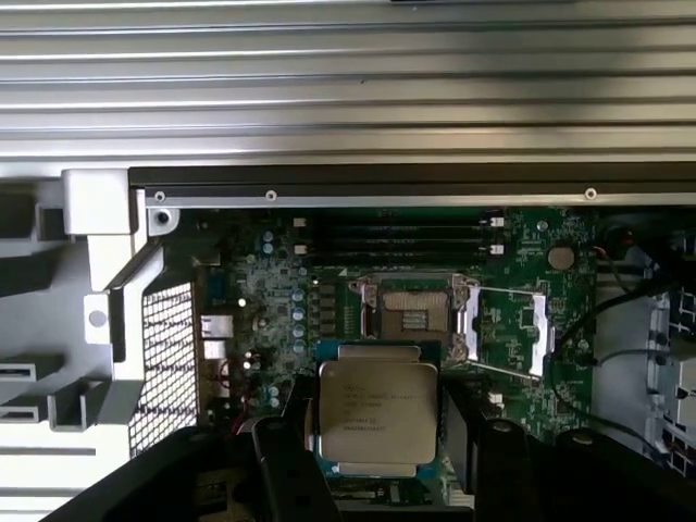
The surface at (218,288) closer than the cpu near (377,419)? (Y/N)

N

